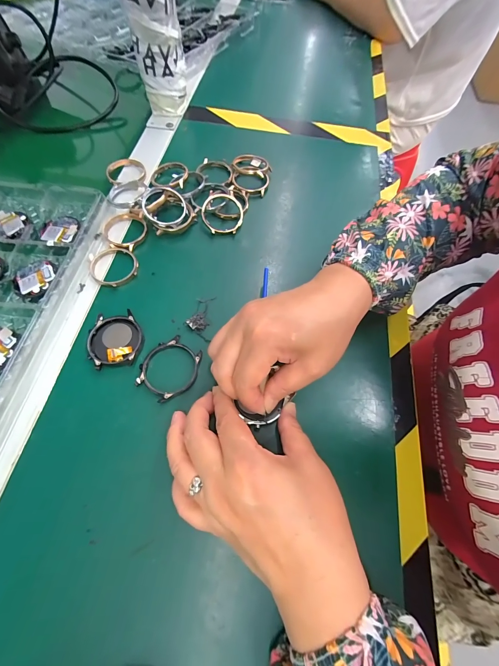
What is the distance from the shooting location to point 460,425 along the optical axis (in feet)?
0.65

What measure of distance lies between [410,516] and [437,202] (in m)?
0.25

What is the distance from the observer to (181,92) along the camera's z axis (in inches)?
15.36

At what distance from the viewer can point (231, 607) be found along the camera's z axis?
17.8cm

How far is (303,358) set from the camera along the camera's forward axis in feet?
0.63

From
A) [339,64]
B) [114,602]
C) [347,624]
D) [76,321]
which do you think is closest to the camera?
[347,624]

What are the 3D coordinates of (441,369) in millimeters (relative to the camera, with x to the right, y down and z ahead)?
(156, 30, 228)

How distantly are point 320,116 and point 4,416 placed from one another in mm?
756

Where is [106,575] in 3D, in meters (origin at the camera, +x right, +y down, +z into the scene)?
(-0.093, 0.158, 0.182)

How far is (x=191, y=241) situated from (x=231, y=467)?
9.41 inches

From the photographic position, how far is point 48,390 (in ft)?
0.76

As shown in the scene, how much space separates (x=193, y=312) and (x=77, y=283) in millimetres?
119

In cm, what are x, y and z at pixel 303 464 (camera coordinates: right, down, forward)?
(3.4, 8.2, 17.5)

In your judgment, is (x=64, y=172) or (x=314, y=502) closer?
(x=314, y=502)

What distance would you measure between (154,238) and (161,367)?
0.504 feet

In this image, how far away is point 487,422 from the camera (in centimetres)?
18.8

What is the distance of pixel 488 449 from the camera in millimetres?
184

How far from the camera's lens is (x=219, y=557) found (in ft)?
0.62

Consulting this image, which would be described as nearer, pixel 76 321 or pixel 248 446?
pixel 248 446

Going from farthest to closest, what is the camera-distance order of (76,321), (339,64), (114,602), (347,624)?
(339,64)
(76,321)
(114,602)
(347,624)

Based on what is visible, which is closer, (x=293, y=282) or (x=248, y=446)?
(x=248, y=446)

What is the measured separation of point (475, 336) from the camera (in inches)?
8.01

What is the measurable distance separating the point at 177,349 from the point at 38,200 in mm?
251
